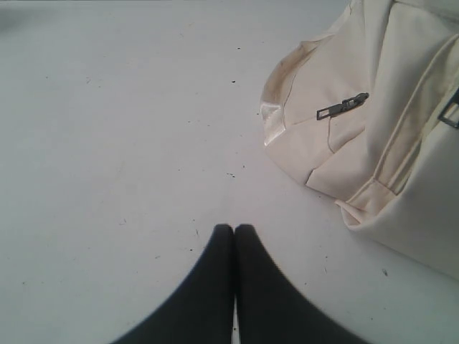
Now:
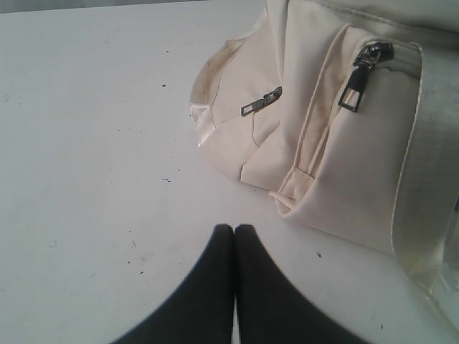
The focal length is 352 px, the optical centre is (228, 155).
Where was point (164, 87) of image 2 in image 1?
[233, 83]
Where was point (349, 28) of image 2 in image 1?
[458, 39]
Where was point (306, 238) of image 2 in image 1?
[373, 253]
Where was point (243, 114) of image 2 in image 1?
[318, 117]
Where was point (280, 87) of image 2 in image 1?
[363, 94]
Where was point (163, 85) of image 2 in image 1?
[233, 81]
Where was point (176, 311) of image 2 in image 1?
on the gripper
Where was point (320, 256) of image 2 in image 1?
[386, 274]
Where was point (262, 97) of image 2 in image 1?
[340, 103]
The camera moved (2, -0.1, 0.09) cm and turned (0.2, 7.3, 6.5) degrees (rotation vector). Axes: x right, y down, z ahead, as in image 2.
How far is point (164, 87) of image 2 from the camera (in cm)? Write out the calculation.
Same point in image 1: (233, 83)
Lens distortion: small
Without the rotation = (233, 83) rotated by (-0.2, -7.3, -6.5) degrees = (180, 86)
Shift in x = 180 - 164 = 16 px
Pixels from centre = 180 - 228 = -48 px
Depth = (focal length * move right - pixels from centre * move ahead) / shift = (352 * 2 - (-48) * 0.09) / 16 = (704 - (-4.32)) / 16 = 708.32 / 16 = 44.3 cm
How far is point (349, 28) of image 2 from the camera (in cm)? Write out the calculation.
Same point in image 1: (458, 39)
Lens distortion: small
Without the rotation = (458, 39) rotated by (-0.2, -7.3, -6.5) degrees = (385, 27)
Shift in x = 385 - 349 = 36 px
Pixels from centre = 385 - 228 = 157 px
Depth = (focal length * move right - pixels from centre * move ahead) / shift = (352 * 2 - 157 * 0.09) / 36 = (704 - 14.13) / 36 = 689.87 / 36 = 19.2 cm
